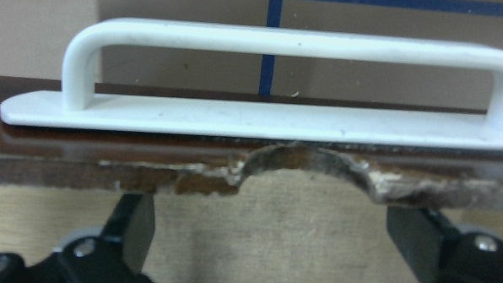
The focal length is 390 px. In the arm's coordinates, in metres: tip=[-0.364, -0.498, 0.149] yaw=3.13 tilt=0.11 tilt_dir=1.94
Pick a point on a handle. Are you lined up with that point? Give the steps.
Handle: pixel (122, 30)
Where the gripper would land: (254, 74)
Offset right in the image ≈ -0.043 m
Offset up in the image ≈ 0.068 m
Image right, in the arm's axes = (cos(yaw), sin(yaw)) = (cos(3.13), sin(3.13)) = (-1.000, 0.012)
Image up, in the arm's axes = (-sin(yaw), cos(yaw)) = (-0.012, -1.000)
Move = offset right × image right + offset up × image up = -0.043 × (-1.000, 0.012) + 0.068 × (-0.012, -1.000) = (0.042, -0.069) m
Goal = tip + move = (-0.364, -0.498) + (0.042, -0.069) = (-0.322, -0.567) m
Distance to move = √(0.042² + (-0.069)²) = 0.081 m
Lined up (within 0.02 m)? 0.081 ≥ 0.02, so no
